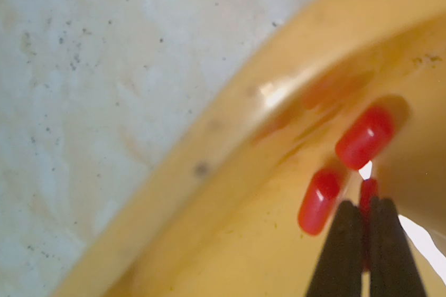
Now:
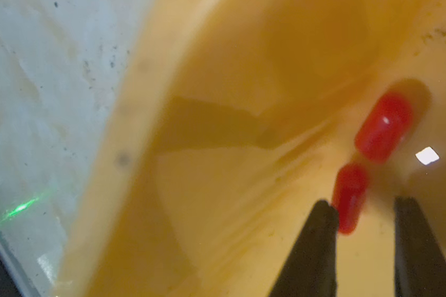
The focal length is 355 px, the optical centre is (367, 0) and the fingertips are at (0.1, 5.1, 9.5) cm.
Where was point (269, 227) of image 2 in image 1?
[231, 225]
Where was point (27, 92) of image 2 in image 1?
out of view
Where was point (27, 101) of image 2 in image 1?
out of view
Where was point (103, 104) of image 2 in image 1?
[43, 82]
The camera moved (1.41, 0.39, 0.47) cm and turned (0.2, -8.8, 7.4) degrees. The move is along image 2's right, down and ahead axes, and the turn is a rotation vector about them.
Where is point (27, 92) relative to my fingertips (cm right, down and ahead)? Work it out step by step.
Match in image 1: out of view, so can't triangulate
Depth: about 19.8 cm
Right of the camera: about -19.0 cm
Down from the camera: about 4.7 cm
From the fingertips = (right, down, depth) - fingertips = (-19.0, 4.7, 19.8) - (0.1, 5.1, 9.5) = (-19.1, -0.4, 10.3) cm
Is that point where the fingertips would close? no
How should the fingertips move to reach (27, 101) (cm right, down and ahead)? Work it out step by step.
Match in image 1: out of view, so can't triangulate
Depth: about 20.0 cm
Right of the camera: about -19.2 cm
Down from the camera: about 5.2 cm
From the fingertips = (right, down, depth) - fingertips = (-19.2, 5.2, 20.0) - (0.1, 5.1, 9.5) = (-19.3, 0.1, 10.5) cm
Is that point where the fingertips would close? no
